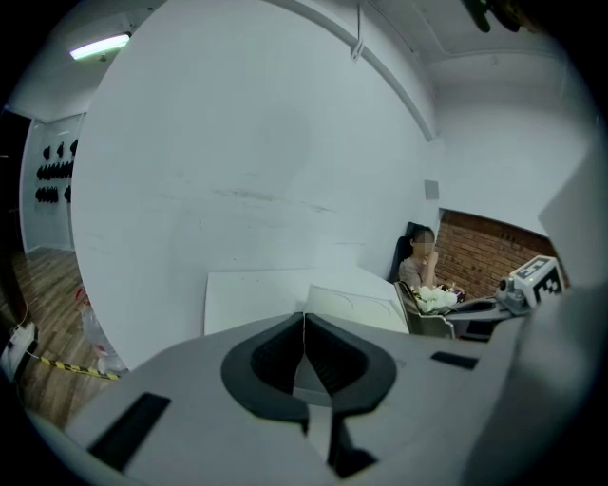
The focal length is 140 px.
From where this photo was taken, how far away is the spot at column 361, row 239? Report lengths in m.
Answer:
0.846 m.
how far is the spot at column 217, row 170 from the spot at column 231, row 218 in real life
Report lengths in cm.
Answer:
17.0 cm.
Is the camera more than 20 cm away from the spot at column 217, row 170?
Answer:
Yes.
